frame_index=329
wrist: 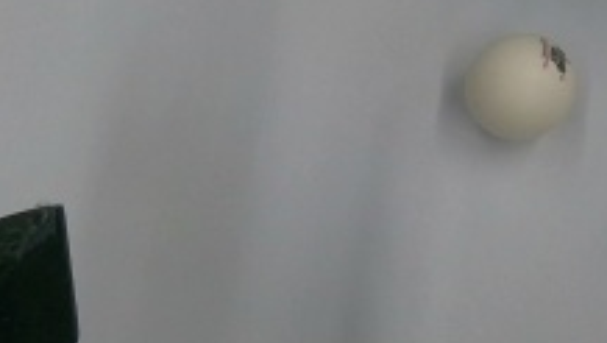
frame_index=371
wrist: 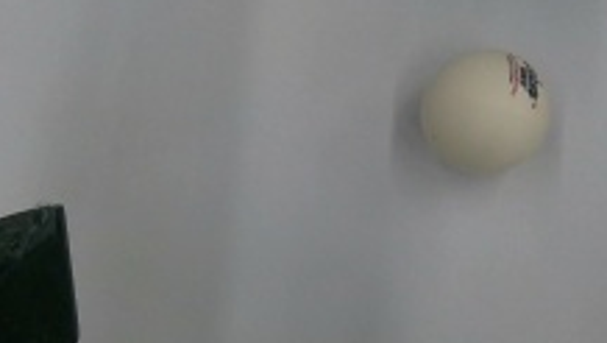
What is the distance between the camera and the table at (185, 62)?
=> 24.4 centimeters
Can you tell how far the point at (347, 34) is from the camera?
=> 23.3 centimeters
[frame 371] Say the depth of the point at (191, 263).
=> 23.1 centimeters
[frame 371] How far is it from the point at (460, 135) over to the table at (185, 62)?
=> 11.6 centimeters
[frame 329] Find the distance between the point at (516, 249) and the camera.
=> 24.0 centimeters
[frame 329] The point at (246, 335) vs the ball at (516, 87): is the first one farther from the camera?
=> Yes
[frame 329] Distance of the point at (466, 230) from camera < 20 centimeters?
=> No
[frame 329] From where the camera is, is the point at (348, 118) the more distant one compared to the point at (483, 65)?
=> Yes
